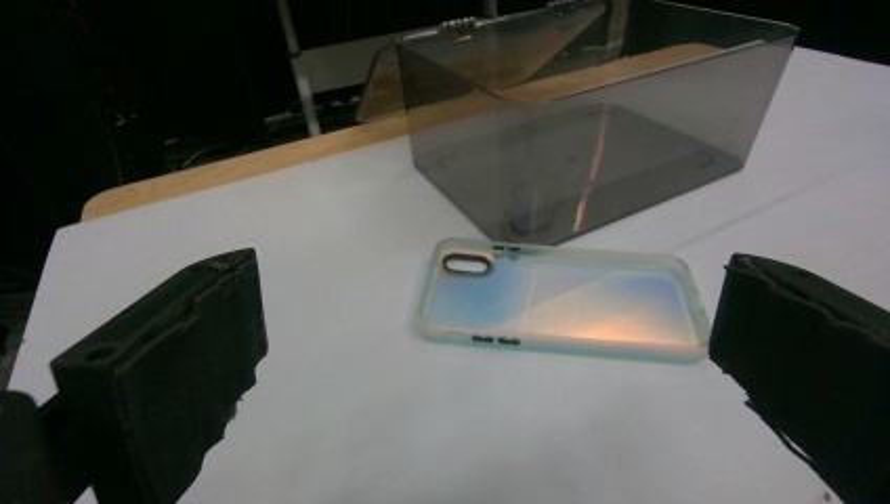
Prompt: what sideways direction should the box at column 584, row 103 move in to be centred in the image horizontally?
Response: left

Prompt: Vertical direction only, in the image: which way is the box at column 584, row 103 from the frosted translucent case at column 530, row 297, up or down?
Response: up

